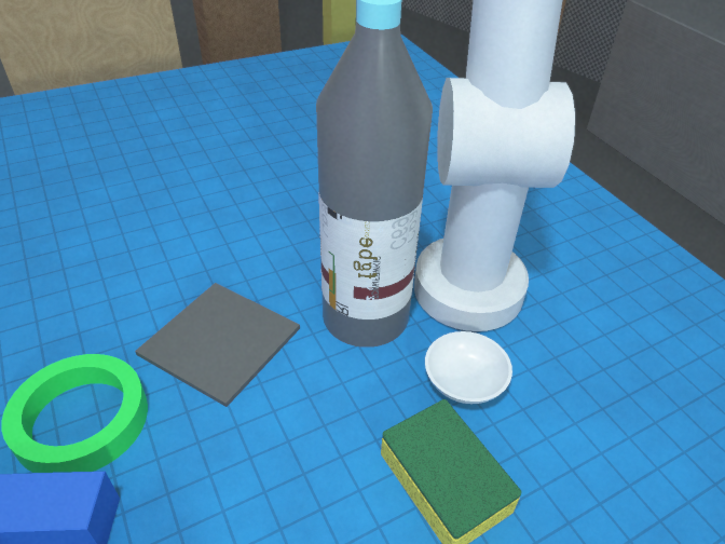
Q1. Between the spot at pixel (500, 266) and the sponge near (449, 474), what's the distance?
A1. 8.3 inches

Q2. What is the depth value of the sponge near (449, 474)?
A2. 17.7 inches

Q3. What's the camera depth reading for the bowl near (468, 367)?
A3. 22.1 inches

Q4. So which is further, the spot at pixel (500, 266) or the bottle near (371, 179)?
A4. the spot at pixel (500, 266)

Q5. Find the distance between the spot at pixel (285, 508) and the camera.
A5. 18.3 inches

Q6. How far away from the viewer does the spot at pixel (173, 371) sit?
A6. 21.6 inches

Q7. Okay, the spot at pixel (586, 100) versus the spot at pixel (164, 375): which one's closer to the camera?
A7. the spot at pixel (164, 375)

